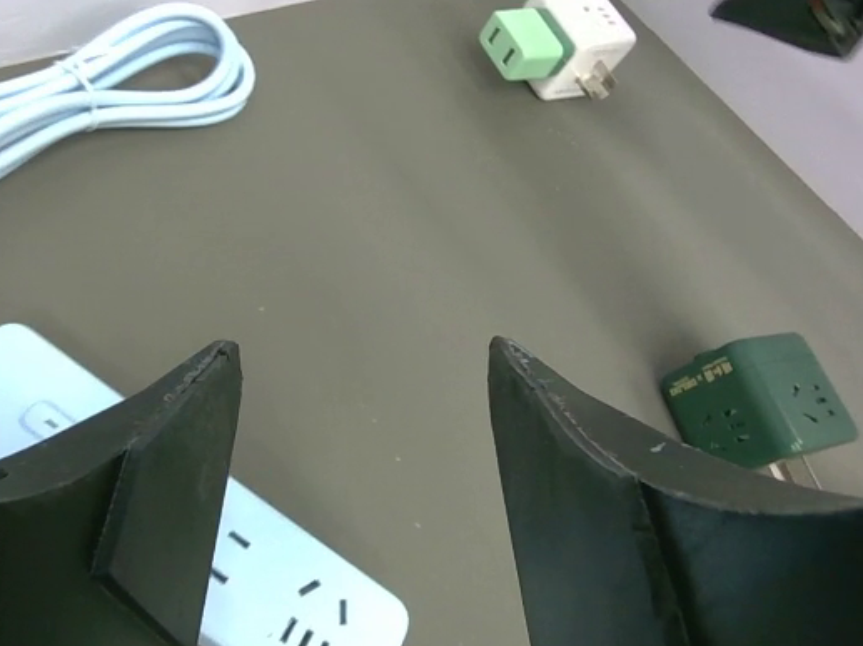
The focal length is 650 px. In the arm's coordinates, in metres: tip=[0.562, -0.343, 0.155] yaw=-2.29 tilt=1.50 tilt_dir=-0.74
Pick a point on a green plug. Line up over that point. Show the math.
Green plug: pixel (521, 44)
Going straight down, the gripper lands at: (249, 507)
Gap right in the image ~ 0.127 m
Gap up in the image ~ 0.273 m
Image right, in the arm's axes = (cos(yaw), sin(yaw)) = (cos(-2.29), sin(-2.29)) = (-0.659, -0.752)
Image up, in the arm's axes = (-sin(yaw), cos(yaw)) = (0.752, -0.659)
Move = gap right * image right + gap up * image up = 0.127 * (-0.659, -0.752) + 0.273 * (0.752, -0.659) = (0.122, -0.275) m
New position = tip + move = (0.562, -0.343) + (0.122, -0.275) = (0.684, -0.618) m
Distance to move = sqrt(0.122**2 + (-0.275)**2) = 0.301 m
Lined up before moving (within 0.02 m)? 0.301 >= 0.02, so no
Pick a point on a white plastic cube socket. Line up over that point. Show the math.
White plastic cube socket: pixel (585, 12)
Going straight down, the gripper lands at: (249, 507)
Gap right in the image ~ 0.172 m
Gap up in the image ~ 0.313 m
Image right, in the arm's axes = (cos(yaw), sin(yaw)) = (cos(-2.29), sin(-2.29)) = (-0.659, -0.752)
Image up, in the arm's axes = (-sin(yaw), cos(yaw)) = (0.752, -0.659)
Move = gap right * image right + gap up * image up = 0.172 * (-0.659, -0.752) + 0.313 * (0.752, -0.659) = (0.122, -0.336) m
New position = tip + move = (0.562, -0.343) + (0.122, -0.336) = (0.684, -0.679) m
Distance to move = sqrt(0.122**2 + (-0.336)**2) = 0.357 m
Lined up before moving (within 0.02 m)? 0.357 >= 0.02, so no
